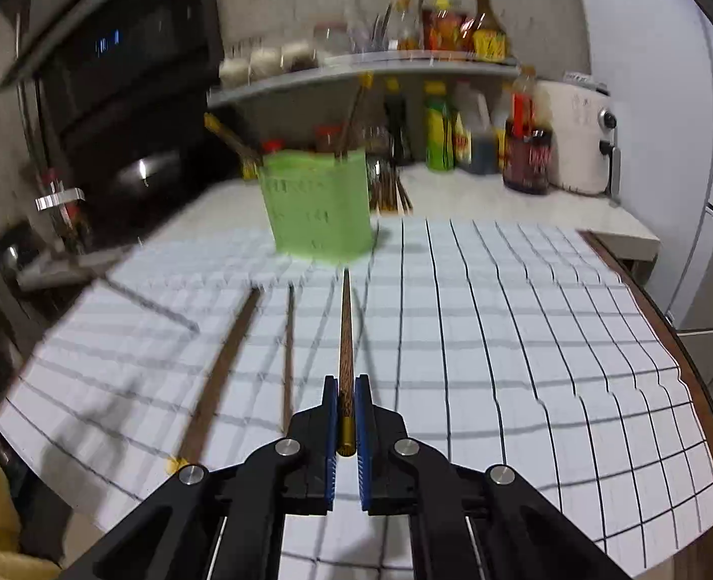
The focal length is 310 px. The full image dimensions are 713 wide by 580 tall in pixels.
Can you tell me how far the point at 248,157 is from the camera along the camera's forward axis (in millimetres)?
358

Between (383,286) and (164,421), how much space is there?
0.27 metres

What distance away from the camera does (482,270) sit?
1.185ft

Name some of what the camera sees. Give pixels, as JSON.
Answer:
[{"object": "chopstick", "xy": [346, 347]}]

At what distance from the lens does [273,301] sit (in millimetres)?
355

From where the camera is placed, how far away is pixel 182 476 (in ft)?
0.18

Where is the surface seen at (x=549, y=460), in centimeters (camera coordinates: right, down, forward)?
(13.9, 11.8, 16.4)

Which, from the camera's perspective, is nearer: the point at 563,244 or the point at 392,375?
the point at 392,375

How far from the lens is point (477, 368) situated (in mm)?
245

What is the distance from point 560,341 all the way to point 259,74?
0.85 meters

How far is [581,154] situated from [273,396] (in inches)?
30.85

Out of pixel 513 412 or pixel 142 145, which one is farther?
pixel 142 145

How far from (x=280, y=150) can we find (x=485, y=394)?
81.9 centimetres

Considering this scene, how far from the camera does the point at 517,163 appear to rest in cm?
56.8

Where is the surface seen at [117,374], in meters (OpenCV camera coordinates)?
(-0.276, 0.093, 0.271)

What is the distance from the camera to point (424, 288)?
0.34m

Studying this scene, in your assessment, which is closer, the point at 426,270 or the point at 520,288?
the point at 520,288

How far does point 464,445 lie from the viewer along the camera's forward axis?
0.625ft
